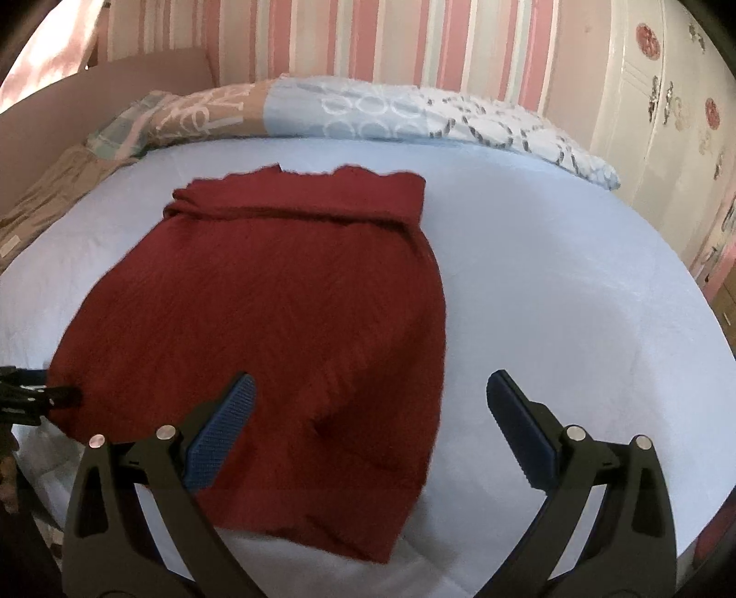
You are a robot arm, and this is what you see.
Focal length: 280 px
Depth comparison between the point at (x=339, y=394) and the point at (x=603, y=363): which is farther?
point at (x=603, y=363)

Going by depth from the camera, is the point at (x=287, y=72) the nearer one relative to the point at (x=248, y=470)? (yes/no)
No

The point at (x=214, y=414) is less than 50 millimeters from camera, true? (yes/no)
No

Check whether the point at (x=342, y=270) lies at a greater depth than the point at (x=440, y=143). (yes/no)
No

